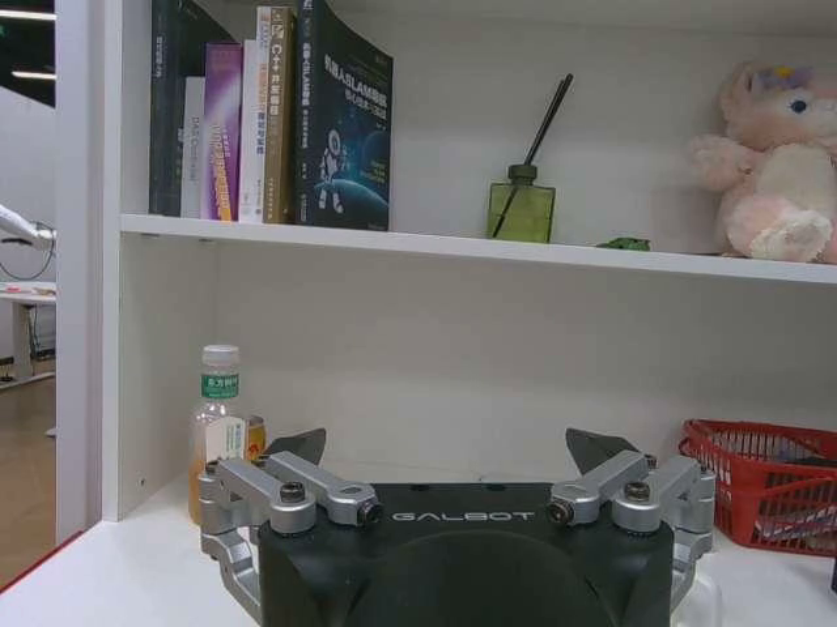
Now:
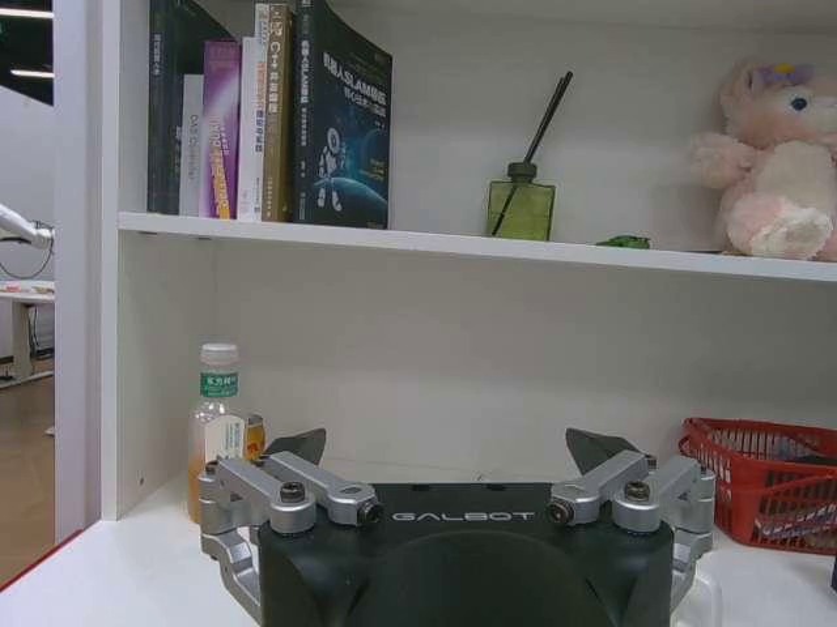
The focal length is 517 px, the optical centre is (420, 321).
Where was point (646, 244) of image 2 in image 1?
[646, 246]
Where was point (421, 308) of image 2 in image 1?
[422, 310]
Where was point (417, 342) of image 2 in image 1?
[418, 344]
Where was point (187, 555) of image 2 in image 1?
[187, 556]
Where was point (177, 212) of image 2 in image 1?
[178, 214]
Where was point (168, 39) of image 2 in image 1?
[169, 42]
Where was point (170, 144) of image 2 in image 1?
[172, 146]
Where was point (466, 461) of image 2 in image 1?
[466, 463]
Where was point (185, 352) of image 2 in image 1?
[185, 353]
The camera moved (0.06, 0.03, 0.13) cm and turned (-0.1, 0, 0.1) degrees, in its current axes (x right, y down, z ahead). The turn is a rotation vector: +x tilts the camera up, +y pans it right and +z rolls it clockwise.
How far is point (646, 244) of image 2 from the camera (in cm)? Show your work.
In image 1: (646, 246)
Lens distortion: small
With the camera's turn undone = (646, 246) rotated by (0.1, 0, -0.1) degrees = (646, 245)
Parallax in y = 245 − 244 = 1 px, too small to triangulate
Depth ≈ 56.5 cm
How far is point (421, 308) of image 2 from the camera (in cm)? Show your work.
In image 1: (422, 310)
Lens distortion: small
With the camera's turn undone = (422, 310) rotated by (0.1, 0, -0.1) degrees = (422, 309)
Parallax in x = 422 − 421 = 1 px, too small to triangulate
Depth ≈ 76.4 cm
